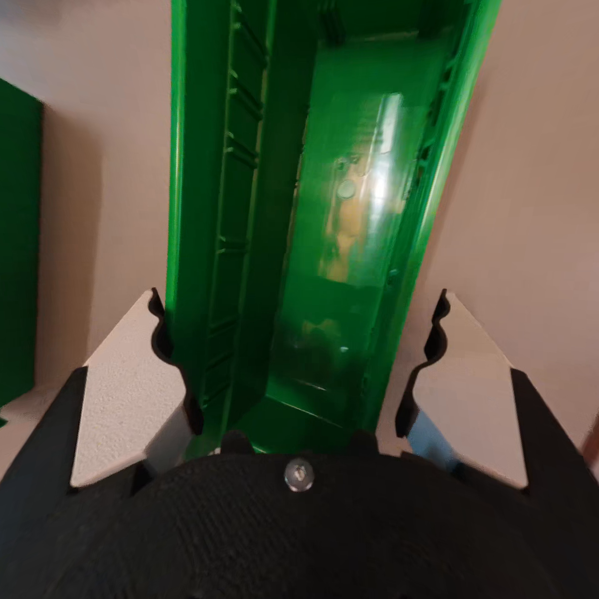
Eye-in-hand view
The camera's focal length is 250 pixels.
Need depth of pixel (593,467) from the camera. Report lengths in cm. 20.6 cm.
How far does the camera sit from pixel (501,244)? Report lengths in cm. 17.5 cm.
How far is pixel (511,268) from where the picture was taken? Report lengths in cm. 17.7 cm.
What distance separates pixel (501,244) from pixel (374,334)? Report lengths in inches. 4.3 in.
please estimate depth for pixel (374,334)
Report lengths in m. 0.168 m.
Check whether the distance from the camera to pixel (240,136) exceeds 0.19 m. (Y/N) N.
